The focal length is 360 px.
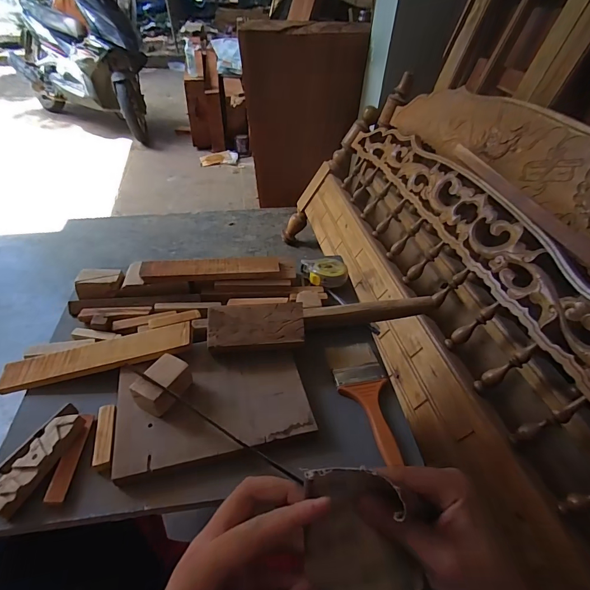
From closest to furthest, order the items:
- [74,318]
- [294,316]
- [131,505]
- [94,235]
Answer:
[131,505] → [294,316] → [74,318] → [94,235]

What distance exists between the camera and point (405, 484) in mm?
252

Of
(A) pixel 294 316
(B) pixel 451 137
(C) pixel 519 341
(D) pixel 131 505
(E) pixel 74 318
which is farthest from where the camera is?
(B) pixel 451 137

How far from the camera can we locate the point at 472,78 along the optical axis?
1.017 metres

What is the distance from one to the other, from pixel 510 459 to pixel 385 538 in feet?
1.495

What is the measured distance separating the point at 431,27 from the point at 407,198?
56.7 cm

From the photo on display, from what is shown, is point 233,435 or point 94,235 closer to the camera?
point 233,435

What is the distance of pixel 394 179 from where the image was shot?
1.073 meters

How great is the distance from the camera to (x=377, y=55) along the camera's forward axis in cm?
129.2

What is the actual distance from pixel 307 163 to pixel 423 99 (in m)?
0.652

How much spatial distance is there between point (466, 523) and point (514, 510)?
0.431m

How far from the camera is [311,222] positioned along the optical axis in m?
1.381

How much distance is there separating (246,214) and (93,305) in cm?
129.3

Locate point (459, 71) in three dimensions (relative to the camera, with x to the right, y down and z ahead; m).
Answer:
(0.488, -0.663, 1.064)

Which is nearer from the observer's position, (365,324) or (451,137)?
(365,324)

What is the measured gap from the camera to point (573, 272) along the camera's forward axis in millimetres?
611

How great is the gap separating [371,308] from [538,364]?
0.431 metres

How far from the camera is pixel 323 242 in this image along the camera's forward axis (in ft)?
4.165

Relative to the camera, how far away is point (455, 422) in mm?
686

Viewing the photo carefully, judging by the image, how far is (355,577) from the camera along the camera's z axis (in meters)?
0.235

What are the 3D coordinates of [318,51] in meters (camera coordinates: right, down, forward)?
(0.087, -0.891, 1.310)

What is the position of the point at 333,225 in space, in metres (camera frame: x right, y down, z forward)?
(0.134, -0.243, 1.247)
